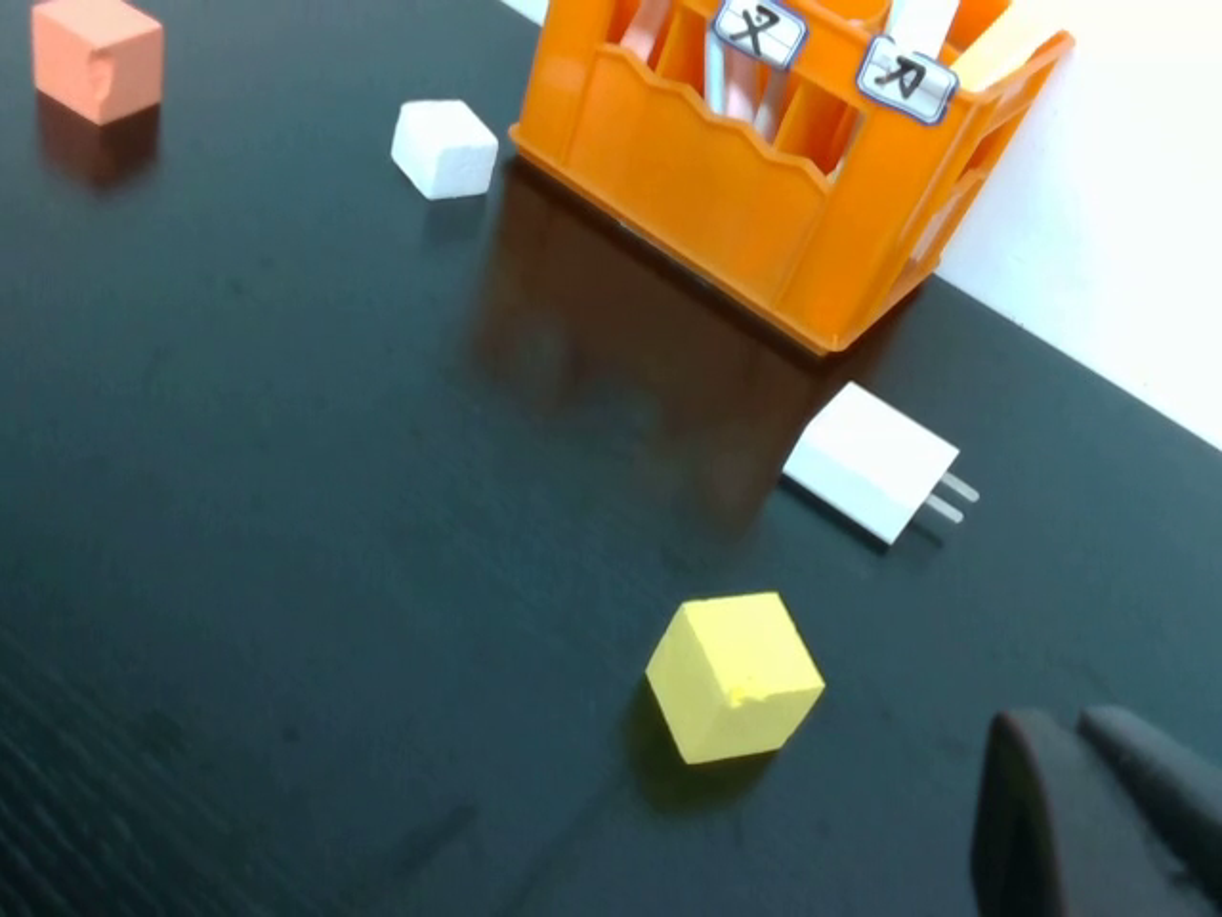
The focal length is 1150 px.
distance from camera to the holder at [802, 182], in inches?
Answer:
About 19.2 inches from the camera.
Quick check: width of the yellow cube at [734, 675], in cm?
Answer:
4.8 centimetres, roughly.
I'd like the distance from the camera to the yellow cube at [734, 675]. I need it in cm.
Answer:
It's roughly 33.2 centimetres from the lens.
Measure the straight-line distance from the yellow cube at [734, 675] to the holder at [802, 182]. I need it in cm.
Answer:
Approximately 24.4 centimetres.
